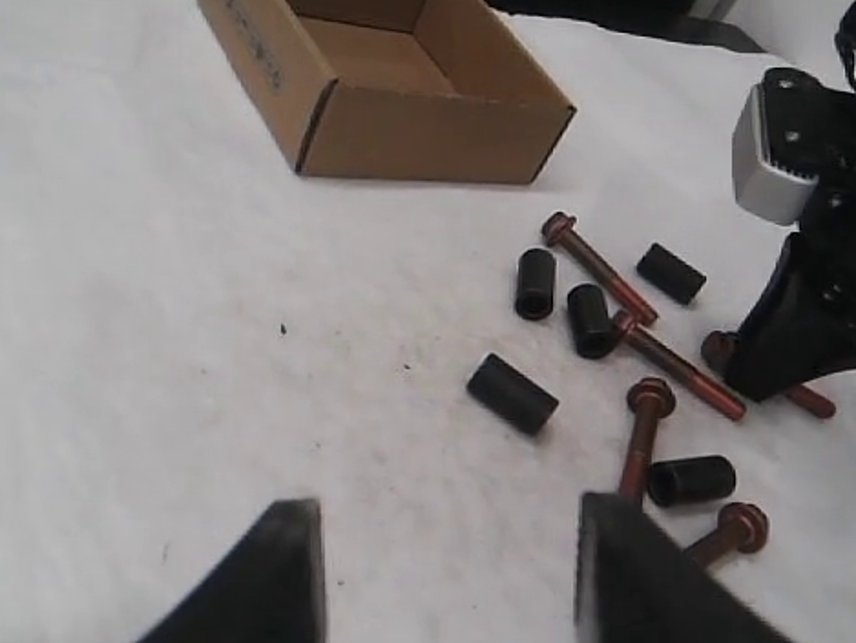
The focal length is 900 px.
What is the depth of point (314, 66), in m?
0.392
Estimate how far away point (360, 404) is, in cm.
32.5
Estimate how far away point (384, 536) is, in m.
0.289
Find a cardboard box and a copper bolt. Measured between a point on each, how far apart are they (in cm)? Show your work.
Cardboard box: pixel (433, 97), depth ~ 41.2 cm
Copper bolt: pixel (559, 232), depth ~ 45.0 cm
Gap across the image ~ 8.6 cm
Depth gap = 45.0 - 41.2 = 3.8 cm
Distance = sqrt(gap across the image**2 + depth gap**2) = sqrt(8.6**2 + 3.8**2) = 9.4 cm
